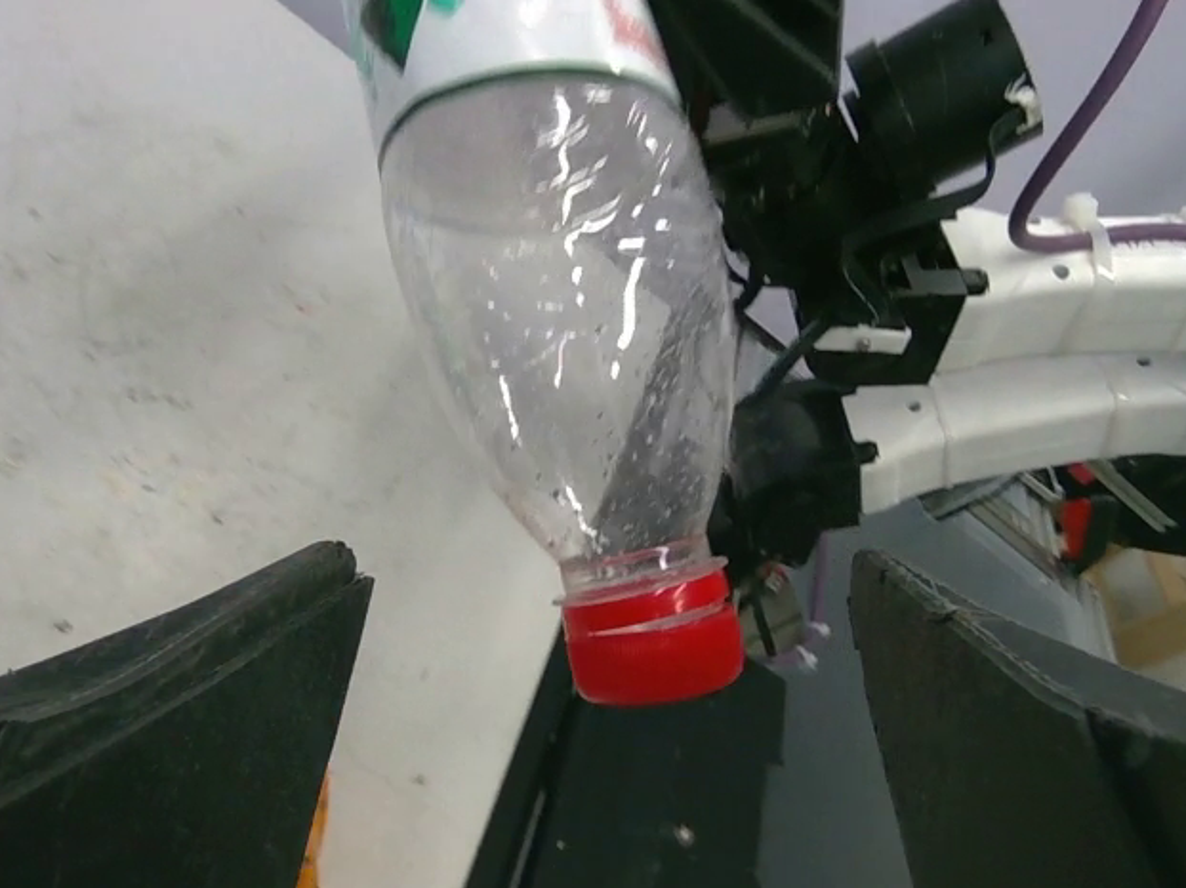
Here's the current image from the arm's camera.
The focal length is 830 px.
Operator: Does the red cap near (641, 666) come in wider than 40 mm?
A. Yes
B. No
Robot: B. No
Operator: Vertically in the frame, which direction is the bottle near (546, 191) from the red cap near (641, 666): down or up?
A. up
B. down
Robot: A. up
